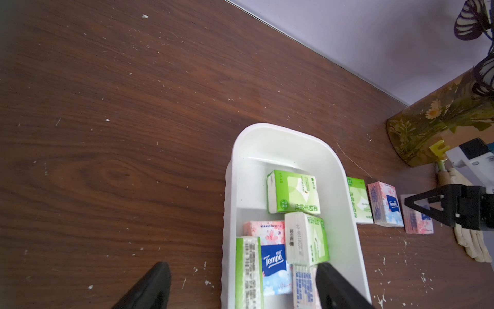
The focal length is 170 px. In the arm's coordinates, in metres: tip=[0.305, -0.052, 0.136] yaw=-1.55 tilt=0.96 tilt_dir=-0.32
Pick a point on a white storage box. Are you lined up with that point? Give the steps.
White storage box: pixel (270, 147)
Going straight down, the gripper lands at: (202, 257)
Offset right in the picture ~ 0.075 m
Offset up in the picture ~ 0.128 m
Picture right, in the arm's axes = (cos(yaw), sin(yaw)) = (cos(-1.55), sin(-1.55)) = (0.021, -1.000)
Picture up, in the arm's axes = (-sin(yaw), cos(yaw)) = (1.000, 0.021)
Move = offset right * picture right + offset up * picture up = 0.075 * (0.021, -1.000) + 0.128 * (1.000, 0.021) = (0.130, -0.072) m
Target = tip + move = (0.305, -0.052) + (0.130, -0.072) = (0.435, -0.124) m
Distance to move = sqrt(0.130**2 + (-0.072)**2) = 0.149 m
Lined up (within 0.02 m)? 0.149 >= 0.02, so no
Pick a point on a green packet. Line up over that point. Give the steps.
Green packet: pixel (292, 188)
Going straight down, the gripper lands at: (202, 257)
Offset right in the picture ~ 0.104 m
Offset up in the picture ~ 0.076 m
Picture right, in the arm's axes = (cos(yaw), sin(yaw)) = (cos(-1.55), sin(-1.55)) = (0.021, -1.000)
Picture up, in the arm's axes = (-sin(yaw), cos(yaw)) = (1.000, 0.021)
Move = offset right * picture right + offset up * picture up = 0.104 * (0.021, -1.000) + 0.076 * (1.000, 0.021) = (0.078, -0.102) m
Target = tip + move = (0.305, -0.052) + (0.078, -0.102) = (0.383, -0.154) m
Distance to move = sqrt(0.078**2 + (-0.102)**2) = 0.128 m
Lined up before moving (within 0.02 m)? 0.128 >= 0.02, so no
